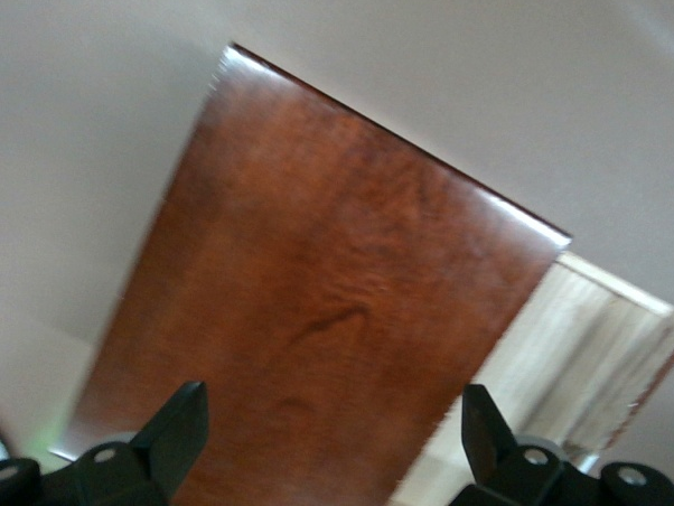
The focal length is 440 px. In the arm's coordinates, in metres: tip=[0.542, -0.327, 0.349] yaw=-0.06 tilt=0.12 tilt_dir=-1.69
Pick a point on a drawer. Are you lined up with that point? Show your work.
Drawer: at (593, 349)
Where the gripper would land: (348, 288)
Error right in the image ≈ 0.223 m
Error up in the image ≈ -0.091 m
Image right, in the arm's axes = (cos(yaw), sin(yaw)) = (cos(-0.06), sin(-0.06)) = (0.998, -0.060)
Image up, in the arm's axes = (-sin(yaw), cos(yaw)) = (0.060, 0.998)
Move = error right * image right + error up * image up = 0.223 * (0.998, -0.060) + (-0.091) * (0.060, 0.998) = (0.217, -0.104) m
Target = tip + move = (0.542, -0.327) + (0.217, -0.104) = (0.759, -0.431) m
Distance to move = sqrt(0.217^2 + (-0.104)^2) = 0.241 m
Lined up (within 0.02 m)? 0.241 >= 0.02, so no
